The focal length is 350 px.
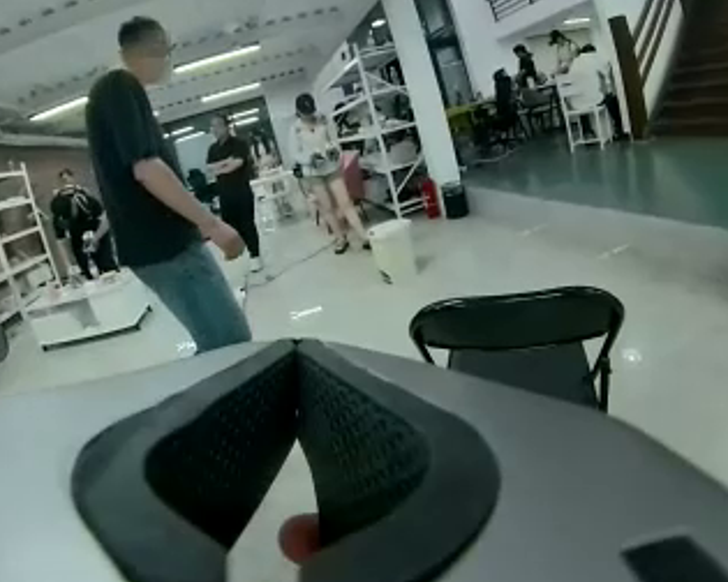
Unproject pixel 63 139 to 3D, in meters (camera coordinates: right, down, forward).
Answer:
(-4.139, -1.793, 3.440)

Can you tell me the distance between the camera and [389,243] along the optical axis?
242.7cm

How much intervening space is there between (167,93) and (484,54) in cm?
472.6

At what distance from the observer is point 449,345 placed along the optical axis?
821mm

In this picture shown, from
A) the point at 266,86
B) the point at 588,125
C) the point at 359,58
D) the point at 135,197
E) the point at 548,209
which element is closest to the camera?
the point at 135,197

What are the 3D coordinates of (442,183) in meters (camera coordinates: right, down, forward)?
(0.833, -1.062, 3.520)

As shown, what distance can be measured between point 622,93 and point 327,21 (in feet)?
12.102

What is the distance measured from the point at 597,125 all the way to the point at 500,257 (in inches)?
85.19

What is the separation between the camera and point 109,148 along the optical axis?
32.07 inches

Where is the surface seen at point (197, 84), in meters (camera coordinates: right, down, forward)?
(-2.156, -2.596, 3.653)

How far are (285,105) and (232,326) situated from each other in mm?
4053

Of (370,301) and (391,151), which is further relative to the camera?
(391,151)

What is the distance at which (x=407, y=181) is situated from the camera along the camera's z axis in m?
3.721

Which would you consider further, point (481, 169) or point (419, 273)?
point (481, 169)

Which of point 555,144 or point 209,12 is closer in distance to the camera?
point 209,12

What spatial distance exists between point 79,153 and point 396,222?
4.959 meters

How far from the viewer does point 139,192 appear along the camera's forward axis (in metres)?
0.894

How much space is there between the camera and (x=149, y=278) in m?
1.041

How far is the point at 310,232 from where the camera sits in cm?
429.7

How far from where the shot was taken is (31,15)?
4.785ft

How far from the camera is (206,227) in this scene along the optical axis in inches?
38.40

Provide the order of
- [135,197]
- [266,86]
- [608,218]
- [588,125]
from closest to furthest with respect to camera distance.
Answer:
[135,197]
[608,218]
[588,125]
[266,86]

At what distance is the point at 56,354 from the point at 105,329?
1.630ft
